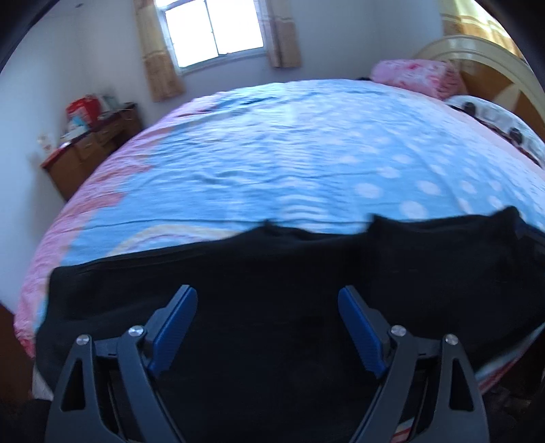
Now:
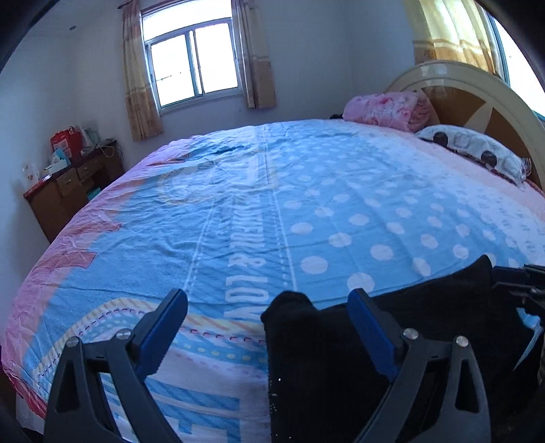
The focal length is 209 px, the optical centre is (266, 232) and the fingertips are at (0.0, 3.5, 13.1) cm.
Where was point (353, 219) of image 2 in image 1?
[398, 157]
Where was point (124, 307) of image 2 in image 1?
[160, 234]
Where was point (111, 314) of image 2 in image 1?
[145, 242]
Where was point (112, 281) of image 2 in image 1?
[146, 211]
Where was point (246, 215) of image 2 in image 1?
[291, 148]
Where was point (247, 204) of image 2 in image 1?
[289, 140]
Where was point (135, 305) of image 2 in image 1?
[174, 230]
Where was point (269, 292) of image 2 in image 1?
[327, 211]
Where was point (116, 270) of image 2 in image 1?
[150, 202]
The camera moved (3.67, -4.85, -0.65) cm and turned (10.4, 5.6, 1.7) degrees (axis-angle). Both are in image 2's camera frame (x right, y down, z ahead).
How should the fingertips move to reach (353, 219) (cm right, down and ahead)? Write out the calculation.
Same point in image 1: (398, 157)
Lens distortion: too large to triangulate
Estimated depth ≈ 29.7 cm
Right of the camera ≈ 13.2 cm
Down from the camera ≈ -2.1 cm
From the fingertips = (right, down, depth) - fingertips = (13.2, -2.1, 29.7) - (0.0, 3.5, 13.1) = (13.2, -5.6, 16.6) cm
Between the fingers? no
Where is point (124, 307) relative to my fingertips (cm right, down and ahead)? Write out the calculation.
Same point in image 1: (160, 234)
Lens distortion: too large to triangulate
Estimated depth ≈ 19.6 cm
Right of the camera ≈ -17.1 cm
Down from the camera ≈ 9.0 cm
From the fingertips = (right, down, depth) - fingertips = (-17.1, 9.0, 19.6) - (0.0, 3.5, 13.1) = (-17.1, 5.5, 6.5) cm
Between the fingers? no
